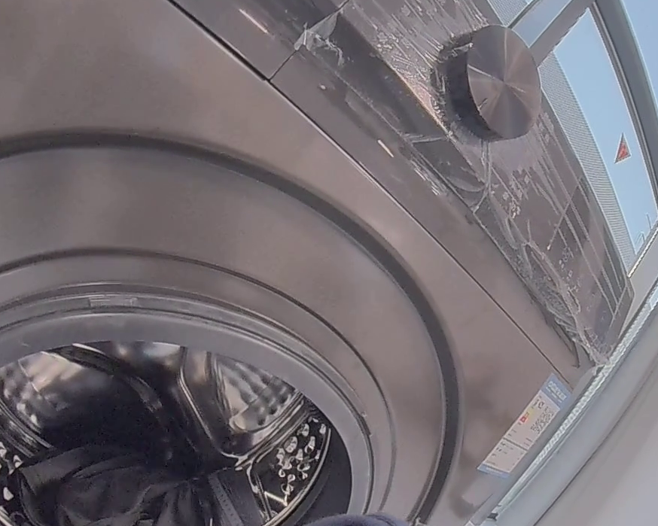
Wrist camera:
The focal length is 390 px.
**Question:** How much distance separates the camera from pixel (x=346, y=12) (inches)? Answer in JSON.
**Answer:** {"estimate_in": 6.0}

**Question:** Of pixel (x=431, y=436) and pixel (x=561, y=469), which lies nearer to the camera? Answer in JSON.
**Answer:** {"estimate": "pixel (x=431, y=436)"}

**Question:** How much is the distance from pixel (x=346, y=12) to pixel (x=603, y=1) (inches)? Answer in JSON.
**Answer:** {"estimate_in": 61.6}

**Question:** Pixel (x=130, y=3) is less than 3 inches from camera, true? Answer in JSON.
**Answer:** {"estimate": false}

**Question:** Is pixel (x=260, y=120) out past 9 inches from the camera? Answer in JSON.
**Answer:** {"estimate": false}

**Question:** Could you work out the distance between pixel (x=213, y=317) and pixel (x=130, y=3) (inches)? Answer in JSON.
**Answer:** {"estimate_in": 5.4}

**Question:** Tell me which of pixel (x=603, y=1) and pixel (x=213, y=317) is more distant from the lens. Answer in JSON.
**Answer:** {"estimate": "pixel (x=603, y=1)"}

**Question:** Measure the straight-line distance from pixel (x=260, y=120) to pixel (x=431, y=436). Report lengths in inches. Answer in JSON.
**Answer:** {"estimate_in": 9.6}

